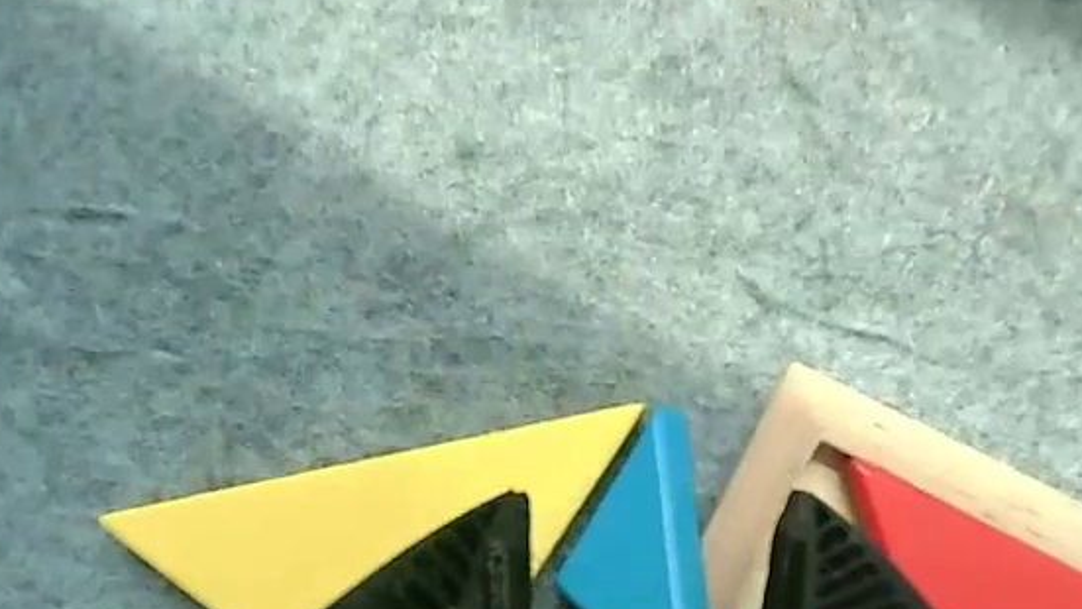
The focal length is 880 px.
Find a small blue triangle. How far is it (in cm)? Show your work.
Location: (645, 558)
Endpoints: (556, 580), (702, 563)
Span in pixels = sqrt((702 - 556)^2 + (580 - 563)^2) = 147 px
True span ≈ 2.4 cm
Distance = focal length * true span / span in pixels = 880 * 2.4 / 147 = 14.4 cm
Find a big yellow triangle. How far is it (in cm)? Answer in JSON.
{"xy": [342, 517], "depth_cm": 14.6}
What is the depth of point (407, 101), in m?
0.162
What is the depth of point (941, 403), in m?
0.147
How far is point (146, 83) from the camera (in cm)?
16.8
